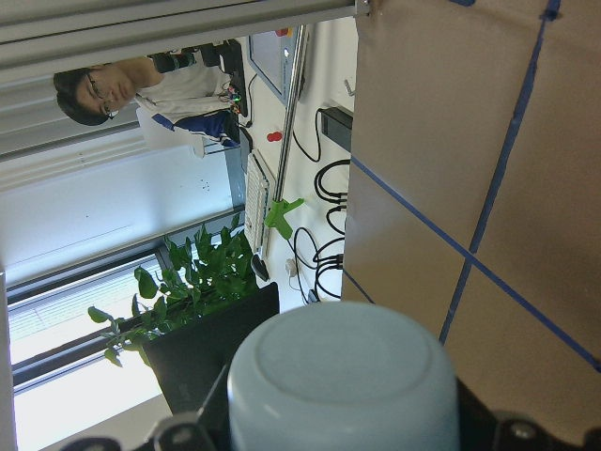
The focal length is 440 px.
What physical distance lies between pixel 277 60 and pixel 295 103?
0.11 m

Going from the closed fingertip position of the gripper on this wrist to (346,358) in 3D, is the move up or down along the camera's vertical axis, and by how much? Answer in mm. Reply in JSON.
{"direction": "up", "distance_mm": 23}

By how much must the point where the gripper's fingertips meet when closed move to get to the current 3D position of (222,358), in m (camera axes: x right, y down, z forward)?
(-0.206, 0.264, 0.897)

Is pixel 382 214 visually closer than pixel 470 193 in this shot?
No

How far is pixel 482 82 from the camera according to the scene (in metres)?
0.40

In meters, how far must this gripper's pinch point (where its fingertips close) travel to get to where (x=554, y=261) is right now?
0.32

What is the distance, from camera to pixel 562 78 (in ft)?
1.10

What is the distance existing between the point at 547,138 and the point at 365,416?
1.135ft

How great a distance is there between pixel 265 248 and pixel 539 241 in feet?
3.69

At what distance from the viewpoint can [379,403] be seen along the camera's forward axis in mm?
100

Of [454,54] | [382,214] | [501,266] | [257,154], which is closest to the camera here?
[454,54]

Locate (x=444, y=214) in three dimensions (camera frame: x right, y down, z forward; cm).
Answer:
(16.5, -1.3, 50.8)

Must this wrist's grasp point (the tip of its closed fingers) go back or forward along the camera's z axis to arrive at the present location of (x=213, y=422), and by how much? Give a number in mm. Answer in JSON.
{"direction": "back", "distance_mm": 45}

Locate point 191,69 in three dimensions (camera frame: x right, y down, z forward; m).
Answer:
(-0.372, -0.523, 1.459)

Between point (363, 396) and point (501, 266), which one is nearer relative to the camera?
point (363, 396)

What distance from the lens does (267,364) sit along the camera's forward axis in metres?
0.12

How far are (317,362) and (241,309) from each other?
35.13 inches

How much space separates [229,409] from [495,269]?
41.7cm

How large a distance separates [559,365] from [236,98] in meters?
0.99

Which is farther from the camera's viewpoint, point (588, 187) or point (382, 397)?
point (588, 187)

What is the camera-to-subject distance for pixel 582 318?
39.1 cm

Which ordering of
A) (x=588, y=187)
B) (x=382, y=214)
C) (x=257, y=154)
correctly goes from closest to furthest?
(x=588, y=187), (x=382, y=214), (x=257, y=154)

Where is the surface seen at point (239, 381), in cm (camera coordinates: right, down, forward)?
(-1.6, 4.1, 11.3)

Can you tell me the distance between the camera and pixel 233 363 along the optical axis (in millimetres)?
123

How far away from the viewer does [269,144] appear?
1.11m

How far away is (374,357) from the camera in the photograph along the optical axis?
115mm

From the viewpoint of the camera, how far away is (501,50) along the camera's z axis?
0.37 m
